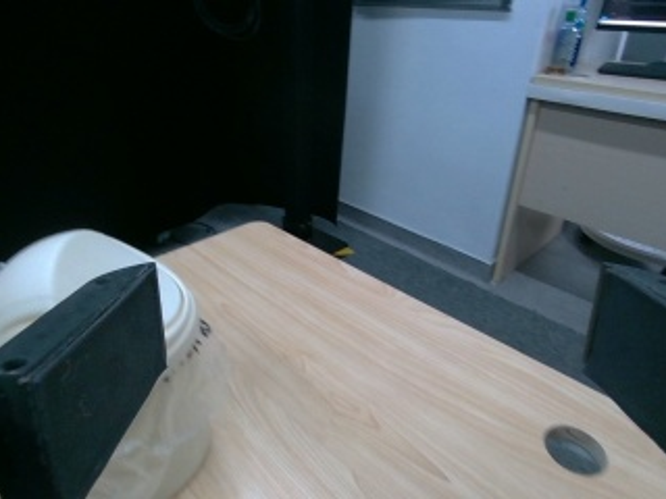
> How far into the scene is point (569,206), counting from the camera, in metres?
1.41 metres
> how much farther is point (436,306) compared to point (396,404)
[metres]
1.12 metres
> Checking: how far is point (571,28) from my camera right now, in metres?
1.31 metres
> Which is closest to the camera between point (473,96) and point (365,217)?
point (473,96)
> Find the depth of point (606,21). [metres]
1.40 metres
